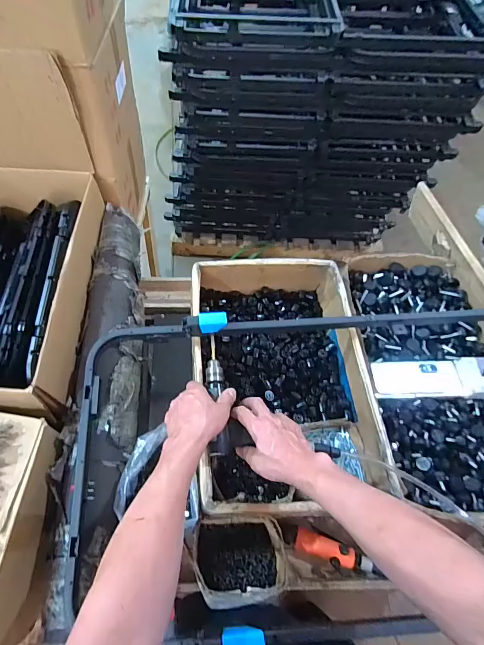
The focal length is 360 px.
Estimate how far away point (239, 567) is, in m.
0.652
